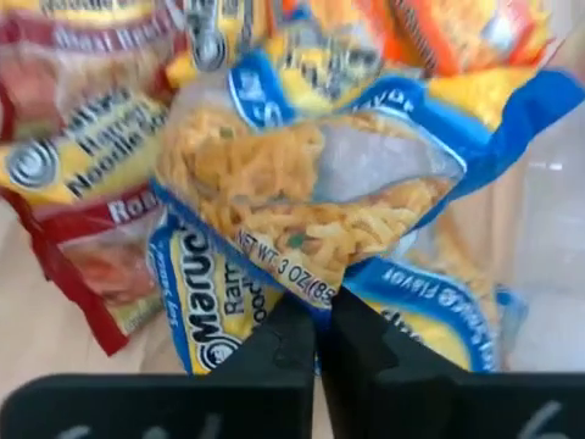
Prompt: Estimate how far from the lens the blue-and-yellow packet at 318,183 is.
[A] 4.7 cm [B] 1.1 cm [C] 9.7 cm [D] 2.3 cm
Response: C

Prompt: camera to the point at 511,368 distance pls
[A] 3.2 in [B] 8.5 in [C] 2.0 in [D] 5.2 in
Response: B

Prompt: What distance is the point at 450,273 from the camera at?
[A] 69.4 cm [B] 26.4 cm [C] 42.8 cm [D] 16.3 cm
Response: D

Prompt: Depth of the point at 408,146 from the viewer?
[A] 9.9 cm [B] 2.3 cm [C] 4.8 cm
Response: A

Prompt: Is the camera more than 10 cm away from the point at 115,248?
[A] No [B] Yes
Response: B

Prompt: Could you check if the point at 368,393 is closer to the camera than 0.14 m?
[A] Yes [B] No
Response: A

